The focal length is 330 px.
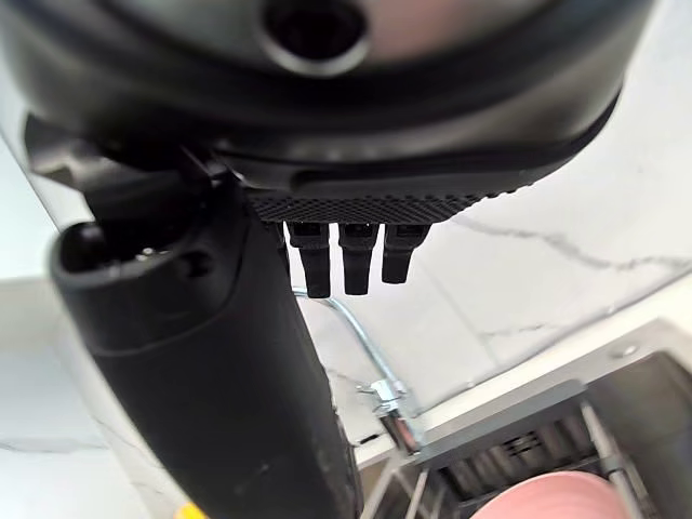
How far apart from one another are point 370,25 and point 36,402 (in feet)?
3.249

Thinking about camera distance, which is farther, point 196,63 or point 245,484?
point 245,484

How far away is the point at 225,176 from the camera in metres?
0.057

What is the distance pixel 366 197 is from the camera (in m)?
0.072

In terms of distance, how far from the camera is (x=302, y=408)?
0.244ft

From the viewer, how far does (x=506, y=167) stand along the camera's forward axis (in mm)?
61

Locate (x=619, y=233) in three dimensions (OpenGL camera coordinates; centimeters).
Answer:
(32.5, 4.5, -38.9)

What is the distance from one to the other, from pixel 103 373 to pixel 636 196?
1.659 feet

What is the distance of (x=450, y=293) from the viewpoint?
45.2cm

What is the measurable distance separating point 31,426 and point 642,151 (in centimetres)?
114.8

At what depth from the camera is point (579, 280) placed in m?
0.412

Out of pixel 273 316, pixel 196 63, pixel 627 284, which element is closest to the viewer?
pixel 196 63

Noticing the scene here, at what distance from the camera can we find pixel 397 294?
18.52 inches

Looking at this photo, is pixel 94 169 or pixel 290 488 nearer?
pixel 94 169

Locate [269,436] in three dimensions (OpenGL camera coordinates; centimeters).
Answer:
(-1.6, -3.5, -6.9)

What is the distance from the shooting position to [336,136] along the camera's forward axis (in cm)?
5.2

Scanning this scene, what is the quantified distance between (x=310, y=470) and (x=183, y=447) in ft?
0.104

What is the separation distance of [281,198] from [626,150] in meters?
0.459

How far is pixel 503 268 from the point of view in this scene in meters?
0.429

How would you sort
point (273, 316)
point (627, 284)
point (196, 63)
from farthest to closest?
point (627, 284)
point (273, 316)
point (196, 63)

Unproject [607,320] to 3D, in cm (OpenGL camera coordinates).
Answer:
(33.3, -6.3, -41.7)

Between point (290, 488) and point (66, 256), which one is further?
point (290, 488)

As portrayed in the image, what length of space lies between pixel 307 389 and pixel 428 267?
0.397 meters
